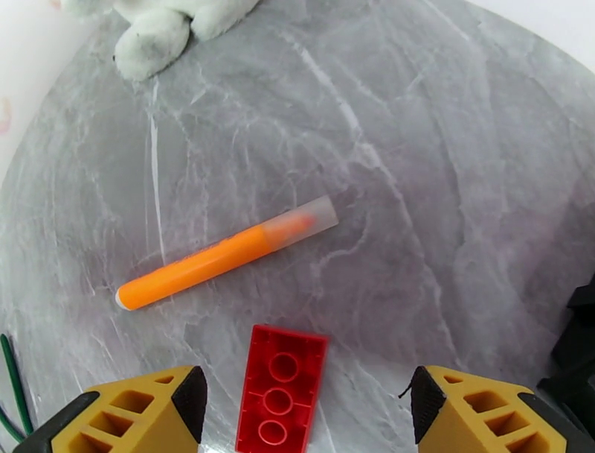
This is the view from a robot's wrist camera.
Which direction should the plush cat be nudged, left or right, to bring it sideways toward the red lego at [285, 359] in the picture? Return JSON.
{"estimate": "right"}
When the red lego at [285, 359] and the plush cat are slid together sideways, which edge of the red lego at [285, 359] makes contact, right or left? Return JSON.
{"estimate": "left"}
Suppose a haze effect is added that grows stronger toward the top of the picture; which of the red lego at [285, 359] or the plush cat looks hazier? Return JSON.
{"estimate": "the plush cat"}
